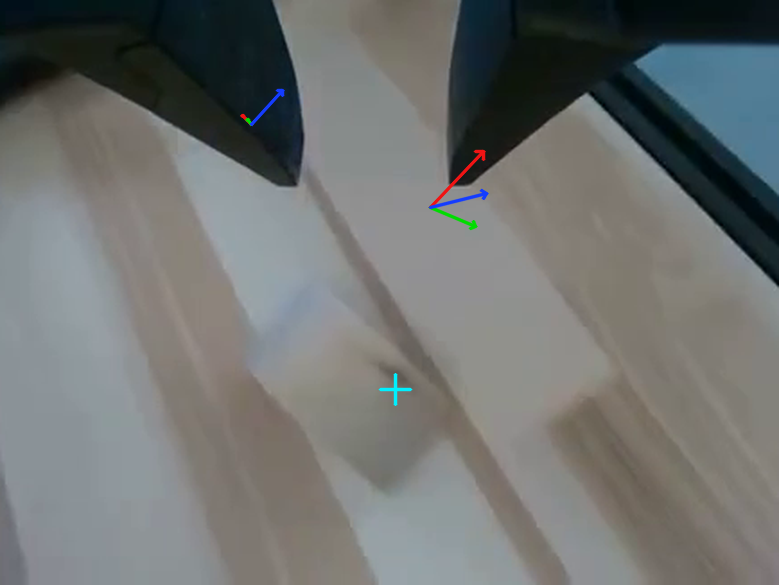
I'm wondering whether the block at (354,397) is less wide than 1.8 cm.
no

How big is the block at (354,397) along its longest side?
6.3 cm

